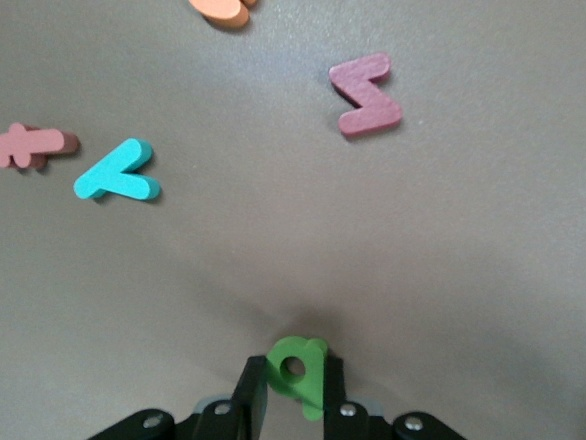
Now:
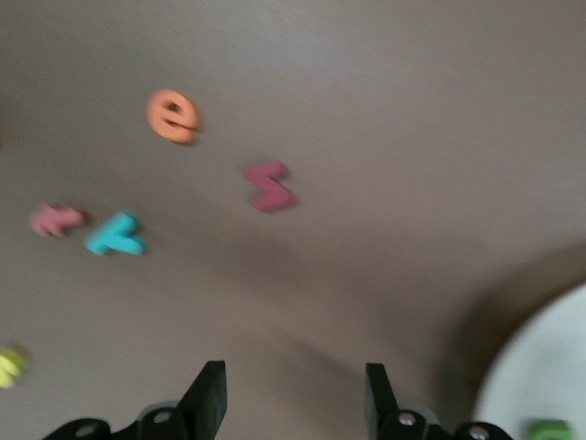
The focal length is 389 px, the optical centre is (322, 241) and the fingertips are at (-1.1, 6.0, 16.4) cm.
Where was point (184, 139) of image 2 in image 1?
[237, 18]
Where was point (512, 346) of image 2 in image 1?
out of view
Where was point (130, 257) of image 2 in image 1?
[134, 206]
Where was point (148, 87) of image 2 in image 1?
out of view
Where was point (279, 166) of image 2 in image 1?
[384, 61]
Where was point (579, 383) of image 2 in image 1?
out of view
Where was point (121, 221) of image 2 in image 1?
[126, 151]
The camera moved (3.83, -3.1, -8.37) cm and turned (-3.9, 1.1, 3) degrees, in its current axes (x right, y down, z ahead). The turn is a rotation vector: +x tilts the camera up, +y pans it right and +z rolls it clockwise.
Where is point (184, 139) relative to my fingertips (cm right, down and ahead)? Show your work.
Same point in image 1: (237, 18)
Lens distortion: small
Corrected for the turn = (237, 18) rotated by (3.9, -1.1, -3) degrees = (212, -15)
Disparity in y = -15 − 139 = -154 px
Pixels from centre = -15 − 241 = -256 px
Depth = (focal length × move down − pixels from centre × move ahead) ÷ disparity = (389 × (-3.1) − (-256) × (-8.37)) ÷ (-154) = (-1205.9 − 2142.72) ÷ (-154) = -3348.62 ÷ (-154) = 21.7 cm
Right of the camera = (x − centre x) × depth ÷ focal length = (184 − 322) × 21.7 ÷ 389 = -7.7 cm
Down from the camera = (y − centre y) × depth ÷ focal length = (139 − 241) × 21.7 ÷ 389 = -5.7 cm
From the fingertips = (right, down, depth) − fingertips = (-7.7, -5.7, 21.7) − (-1.1, 6.0, 16.4) = (-6.6, -11.7, 5.3) cm
Between the fingers? no
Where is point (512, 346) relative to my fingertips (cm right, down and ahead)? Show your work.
Same point in image 1: out of view, so can't triangulate
Depth ≈ 19.7 cm
Right of the camera = (x − centre x) × depth ÷ focal length = (512 − 322) × 19.7 ÷ 389 = 9.6 cm
Down from the camera = (y − centre y) × depth ÷ focal length = (346 − 241) × 19.7 ÷ 389 = 5.3 cm
From the fingertips = (right, down, depth) − fingertips = (9.6, 5.3, 19.7) − (-1.1, 6.0, 16.4) = (10.7, -0.7, 3.3) cm
Between the fingers? no
